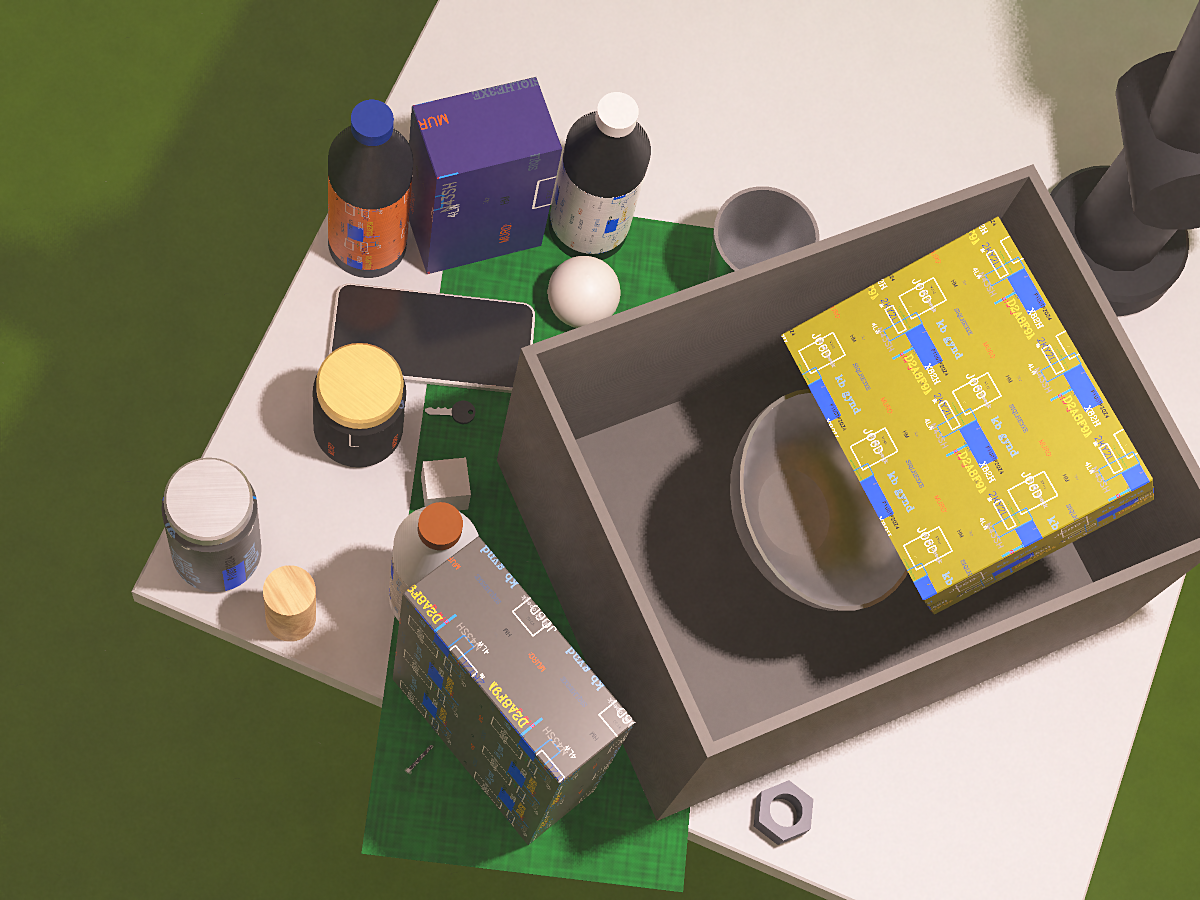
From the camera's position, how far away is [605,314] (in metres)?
1.630

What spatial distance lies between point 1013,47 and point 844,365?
503 millimetres

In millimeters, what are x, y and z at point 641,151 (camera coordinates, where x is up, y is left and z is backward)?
(221, -31, -1561)

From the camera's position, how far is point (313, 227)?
237.5cm

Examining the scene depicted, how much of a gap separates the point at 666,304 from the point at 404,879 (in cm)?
91.4

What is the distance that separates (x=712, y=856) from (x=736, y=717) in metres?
0.655

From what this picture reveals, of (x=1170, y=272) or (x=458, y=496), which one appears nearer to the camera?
(x=458, y=496)

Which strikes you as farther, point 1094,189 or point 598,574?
point 1094,189

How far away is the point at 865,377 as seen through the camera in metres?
1.430

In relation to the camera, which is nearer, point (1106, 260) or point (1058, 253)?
point (1058, 253)

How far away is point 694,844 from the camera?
218.5cm

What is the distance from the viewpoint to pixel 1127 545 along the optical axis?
1.563 metres

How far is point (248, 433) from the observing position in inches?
63.03

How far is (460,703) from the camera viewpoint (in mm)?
1404

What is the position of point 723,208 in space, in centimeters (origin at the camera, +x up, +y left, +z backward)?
(18.3, -9.4, -159.7)

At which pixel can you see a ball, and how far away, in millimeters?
(583, 291), 1615 millimeters

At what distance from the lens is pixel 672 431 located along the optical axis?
1640 mm

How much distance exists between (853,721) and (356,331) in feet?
1.594
